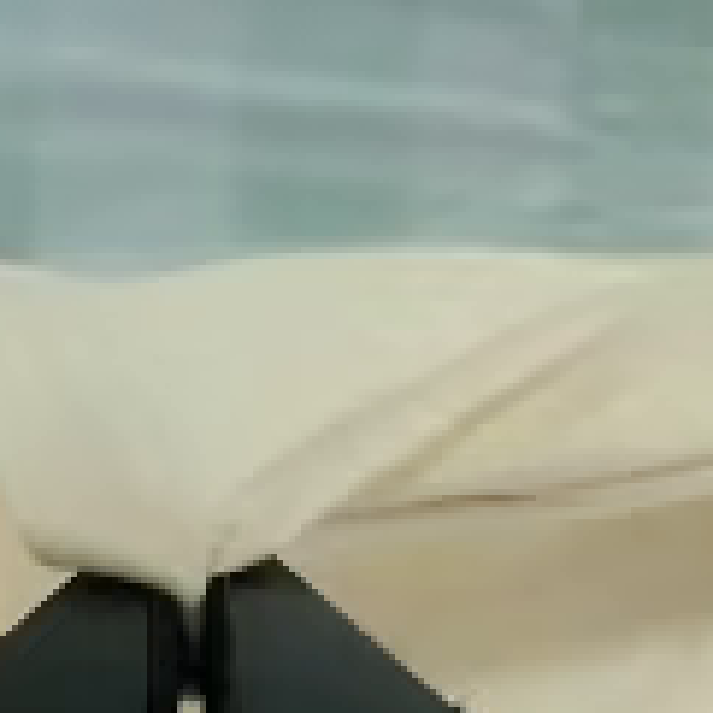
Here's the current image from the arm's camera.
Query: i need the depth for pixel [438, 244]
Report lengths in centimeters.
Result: Close to 29.1 cm.
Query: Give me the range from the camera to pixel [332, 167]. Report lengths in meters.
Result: 0.277 m, roughly.
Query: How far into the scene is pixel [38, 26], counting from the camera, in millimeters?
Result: 245 mm or so.
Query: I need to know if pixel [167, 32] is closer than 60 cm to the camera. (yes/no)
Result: Yes
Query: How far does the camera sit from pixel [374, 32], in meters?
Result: 0.280 m, roughly.
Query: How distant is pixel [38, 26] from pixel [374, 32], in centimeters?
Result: ~6.9 cm
